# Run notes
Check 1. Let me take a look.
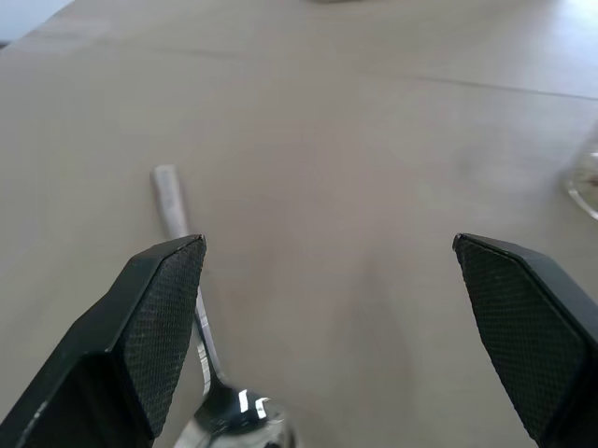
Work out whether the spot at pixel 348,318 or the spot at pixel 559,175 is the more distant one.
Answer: The spot at pixel 559,175
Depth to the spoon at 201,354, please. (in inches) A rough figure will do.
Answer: 5 inches
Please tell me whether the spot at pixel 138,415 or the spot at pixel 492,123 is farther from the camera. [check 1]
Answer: The spot at pixel 492,123
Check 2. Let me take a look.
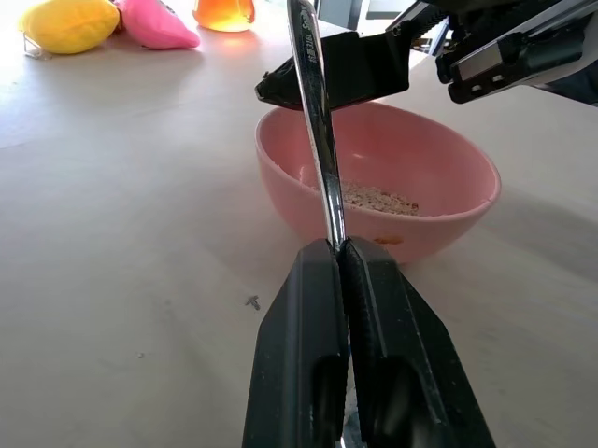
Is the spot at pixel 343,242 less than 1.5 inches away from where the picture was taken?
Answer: No
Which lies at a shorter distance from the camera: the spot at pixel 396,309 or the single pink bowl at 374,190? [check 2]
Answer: The spot at pixel 396,309
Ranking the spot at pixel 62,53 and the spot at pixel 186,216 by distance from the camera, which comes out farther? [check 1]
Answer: The spot at pixel 62,53
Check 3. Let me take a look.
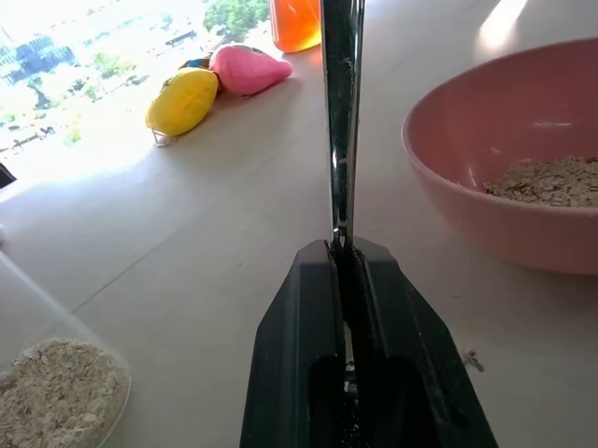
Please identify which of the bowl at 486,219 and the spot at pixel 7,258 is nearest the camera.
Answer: The bowl at 486,219
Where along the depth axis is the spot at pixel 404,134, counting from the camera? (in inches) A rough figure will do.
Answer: 6 inches
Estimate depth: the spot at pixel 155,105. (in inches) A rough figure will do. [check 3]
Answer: 17 inches
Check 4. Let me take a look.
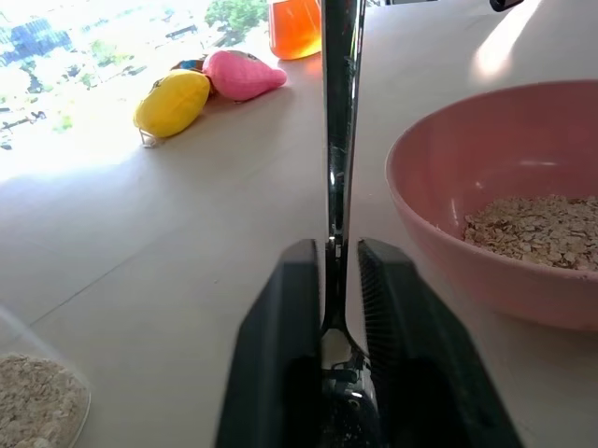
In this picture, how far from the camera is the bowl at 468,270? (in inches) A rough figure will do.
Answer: 5 inches
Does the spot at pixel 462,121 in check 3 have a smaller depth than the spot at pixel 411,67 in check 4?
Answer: Yes
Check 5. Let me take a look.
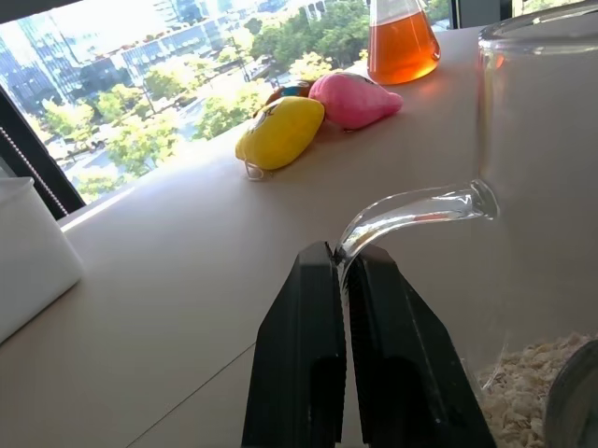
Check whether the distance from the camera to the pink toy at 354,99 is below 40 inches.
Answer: Yes
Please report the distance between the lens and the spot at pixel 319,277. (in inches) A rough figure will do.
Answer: 3 inches
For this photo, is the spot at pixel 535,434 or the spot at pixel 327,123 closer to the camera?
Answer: The spot at pixel 535,434
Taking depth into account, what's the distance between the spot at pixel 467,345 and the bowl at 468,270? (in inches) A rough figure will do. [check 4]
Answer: 2 inches
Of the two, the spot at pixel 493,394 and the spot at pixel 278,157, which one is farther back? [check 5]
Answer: The spot at pixel 278,157
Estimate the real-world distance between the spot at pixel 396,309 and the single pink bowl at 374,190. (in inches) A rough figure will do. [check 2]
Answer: 7 inches
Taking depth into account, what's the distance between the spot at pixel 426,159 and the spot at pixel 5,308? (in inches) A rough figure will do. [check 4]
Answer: 11 inches
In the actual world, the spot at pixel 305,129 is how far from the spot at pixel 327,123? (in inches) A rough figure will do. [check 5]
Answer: 3 inches
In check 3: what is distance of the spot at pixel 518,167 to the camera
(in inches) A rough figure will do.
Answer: 7 inches
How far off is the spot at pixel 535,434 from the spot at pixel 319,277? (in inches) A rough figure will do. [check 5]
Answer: 4 inches
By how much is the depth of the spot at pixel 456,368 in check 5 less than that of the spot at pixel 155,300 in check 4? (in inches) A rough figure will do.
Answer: 6 inches
